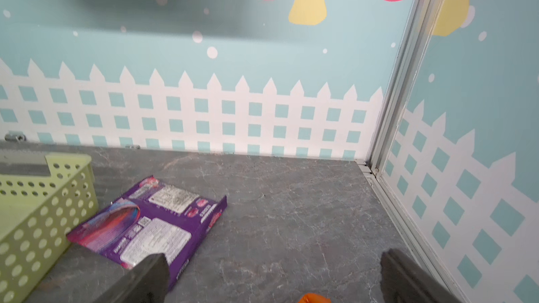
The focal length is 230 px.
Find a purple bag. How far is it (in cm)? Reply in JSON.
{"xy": [160, 218], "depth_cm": 31.9}
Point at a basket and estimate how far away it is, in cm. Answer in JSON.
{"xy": [16, 201], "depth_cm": 33.9}
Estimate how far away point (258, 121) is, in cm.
53.5
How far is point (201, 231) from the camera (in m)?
0.310
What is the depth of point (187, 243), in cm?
29.1
